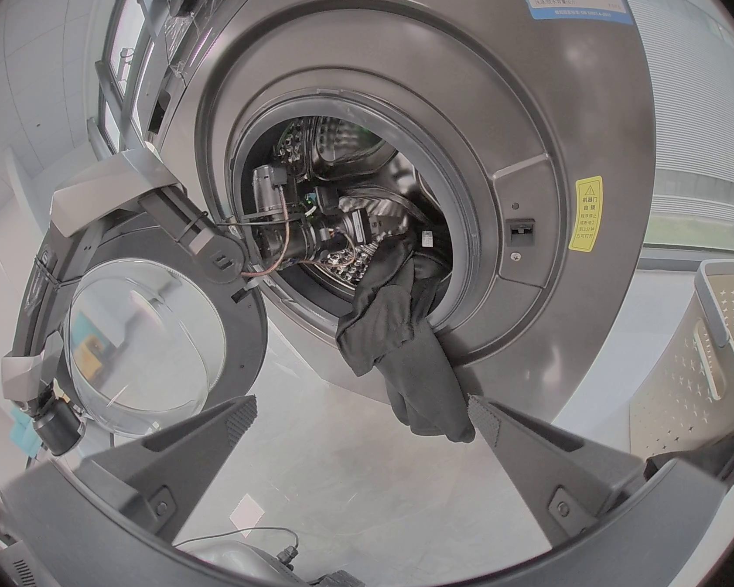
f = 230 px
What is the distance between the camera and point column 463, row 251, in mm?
The depth is 183 mm.
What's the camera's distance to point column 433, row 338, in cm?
It's 27.7 cm away.
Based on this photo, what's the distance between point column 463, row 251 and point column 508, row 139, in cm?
About 9.5 cm, straight-line.
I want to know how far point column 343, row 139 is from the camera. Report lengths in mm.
About 437 mm.
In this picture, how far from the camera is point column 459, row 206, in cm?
About 15.8 cm from the camera.
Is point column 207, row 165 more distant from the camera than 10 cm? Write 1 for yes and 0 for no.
1
